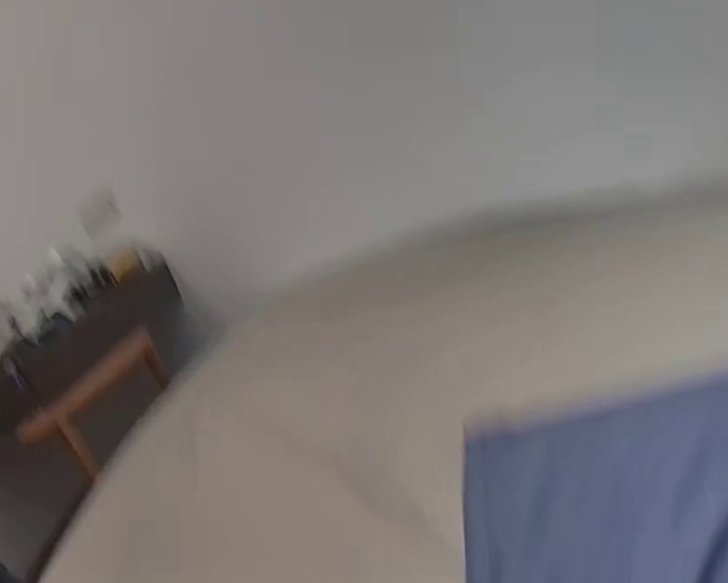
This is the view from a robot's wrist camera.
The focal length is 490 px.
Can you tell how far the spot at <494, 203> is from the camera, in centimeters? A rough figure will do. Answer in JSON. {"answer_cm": 132}
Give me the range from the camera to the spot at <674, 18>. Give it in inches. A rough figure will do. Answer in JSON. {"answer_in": 40}
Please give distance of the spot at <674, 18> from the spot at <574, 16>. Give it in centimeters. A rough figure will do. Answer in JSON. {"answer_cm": 26}
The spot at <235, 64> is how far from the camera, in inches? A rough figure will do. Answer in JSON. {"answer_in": 54}
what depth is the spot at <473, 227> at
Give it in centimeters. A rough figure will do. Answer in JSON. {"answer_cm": 136}
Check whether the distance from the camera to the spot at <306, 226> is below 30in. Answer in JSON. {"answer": false}
